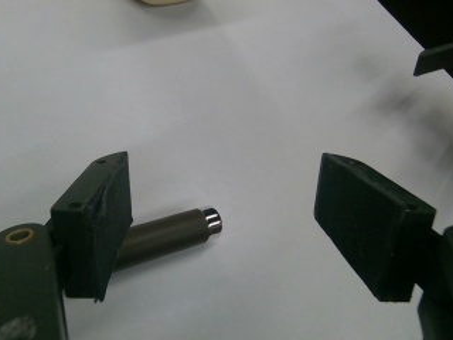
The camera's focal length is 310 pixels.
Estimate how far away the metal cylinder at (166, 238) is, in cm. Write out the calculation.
True size ≈ 1.7 cm
Edge pixels: (160, 218), (170, 251)
Size in the image = sqrt((170 - 160)^2 + (251 - 218)^2) = 34 px
Depth = focal length * true size / size in the image = 310 * 1.7 / 34 = 15.5 cm
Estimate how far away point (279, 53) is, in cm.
30.3
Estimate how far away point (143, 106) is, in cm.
20.5
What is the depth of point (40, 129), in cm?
16.8
